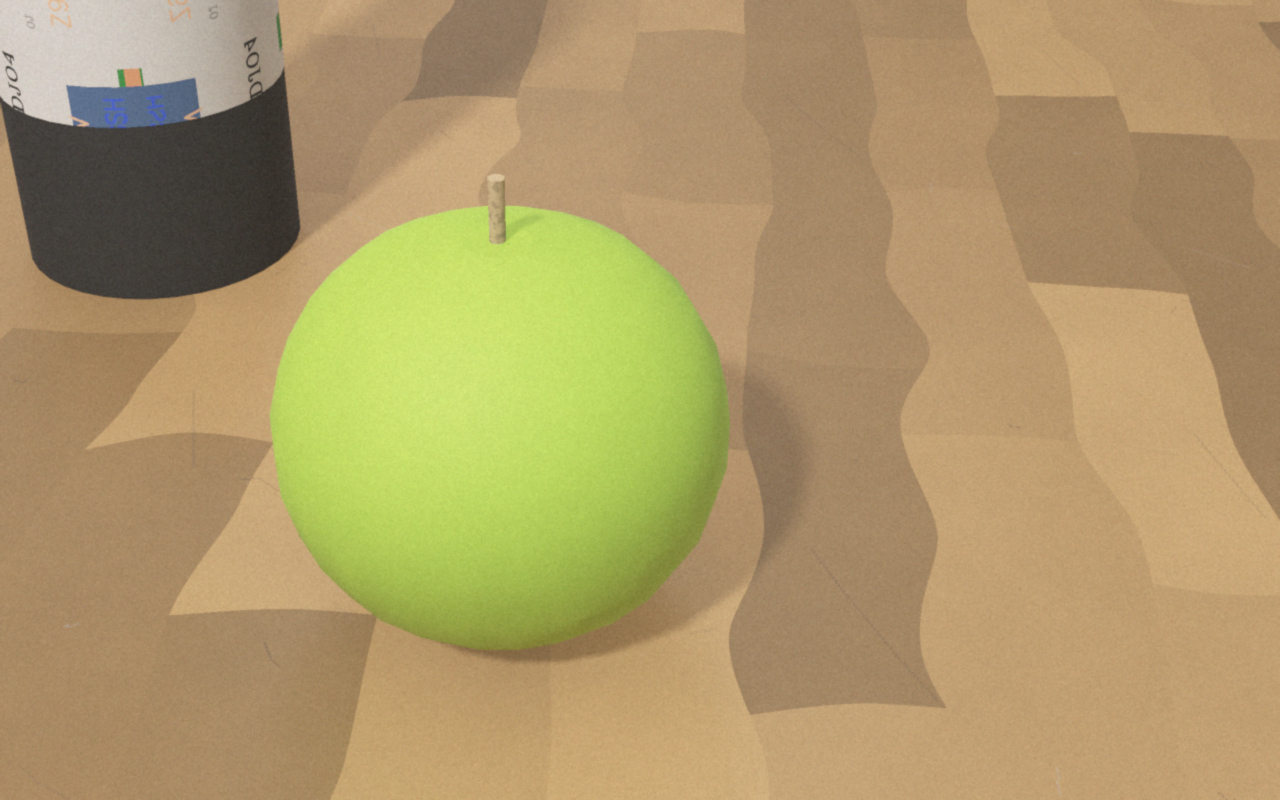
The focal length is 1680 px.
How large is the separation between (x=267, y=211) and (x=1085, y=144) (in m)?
0.210

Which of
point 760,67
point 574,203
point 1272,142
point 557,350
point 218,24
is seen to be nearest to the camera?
point 557,350

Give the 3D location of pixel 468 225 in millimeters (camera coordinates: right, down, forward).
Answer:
(-26, -26, 251)

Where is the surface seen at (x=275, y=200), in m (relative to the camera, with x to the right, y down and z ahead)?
(-0.080, -0.044, 0.367)

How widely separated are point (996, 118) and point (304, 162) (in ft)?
0.596

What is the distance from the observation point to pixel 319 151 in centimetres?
42.1

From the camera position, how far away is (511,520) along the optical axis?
23.2 centimetres

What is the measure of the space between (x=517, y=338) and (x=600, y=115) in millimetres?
220

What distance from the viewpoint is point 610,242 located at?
254 millimetres

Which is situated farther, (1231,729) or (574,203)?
(574,203)

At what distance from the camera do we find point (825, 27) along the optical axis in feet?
1.637

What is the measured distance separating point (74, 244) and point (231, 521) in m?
0.092

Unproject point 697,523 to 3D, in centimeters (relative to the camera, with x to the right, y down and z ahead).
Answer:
(0.9, 1.9, 25.4)

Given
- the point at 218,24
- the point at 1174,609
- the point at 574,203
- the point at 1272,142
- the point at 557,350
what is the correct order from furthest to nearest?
the point at 1272,142 > the point at 574,203 > the point at 218,24 > the point at 1174,609 > the point at 557,350

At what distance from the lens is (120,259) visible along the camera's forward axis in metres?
0.354

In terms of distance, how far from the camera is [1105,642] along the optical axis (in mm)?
275

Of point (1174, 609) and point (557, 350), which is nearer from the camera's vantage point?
point (557, 350)

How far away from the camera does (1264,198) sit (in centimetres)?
41.1

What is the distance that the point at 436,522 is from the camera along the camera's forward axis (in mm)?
233

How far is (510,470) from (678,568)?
0.217ft

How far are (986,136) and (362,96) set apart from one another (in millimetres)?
166

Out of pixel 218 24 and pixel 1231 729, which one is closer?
pixel 1231 729

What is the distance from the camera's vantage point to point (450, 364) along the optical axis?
9.11 inches
